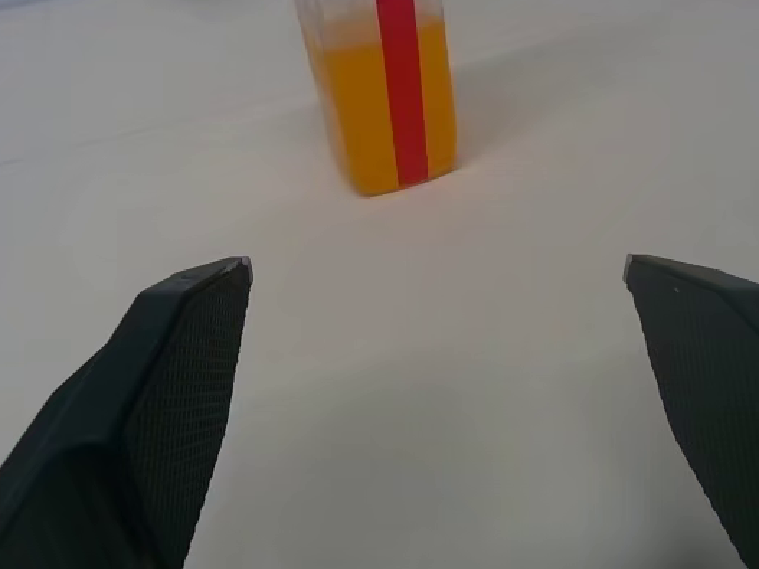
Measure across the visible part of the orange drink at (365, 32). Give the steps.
Actual size: about 4.4 cm
Endpoints: (305, 39), (444, 23)
Size in the image = sqrt((444 - 305)^2 + (39 - 23)^2) = 140 px
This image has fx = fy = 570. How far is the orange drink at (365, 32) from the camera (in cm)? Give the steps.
Depth = focal length * actual size / size in the image = 570 * 4.4 / 140 = 17.9 cm
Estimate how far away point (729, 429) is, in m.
0.073
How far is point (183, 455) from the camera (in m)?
0.071
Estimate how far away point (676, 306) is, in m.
0.086
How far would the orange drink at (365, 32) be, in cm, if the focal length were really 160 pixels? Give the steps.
Depth = focal length * actual size / size in the image = 160 * 4.4 / 140 = 5.0 cm
